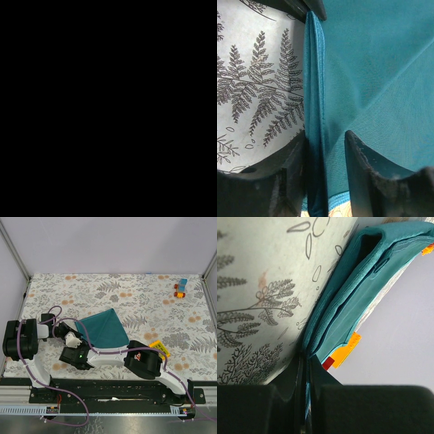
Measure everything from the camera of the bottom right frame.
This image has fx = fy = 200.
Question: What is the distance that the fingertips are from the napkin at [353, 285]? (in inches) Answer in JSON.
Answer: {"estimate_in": 2.6}

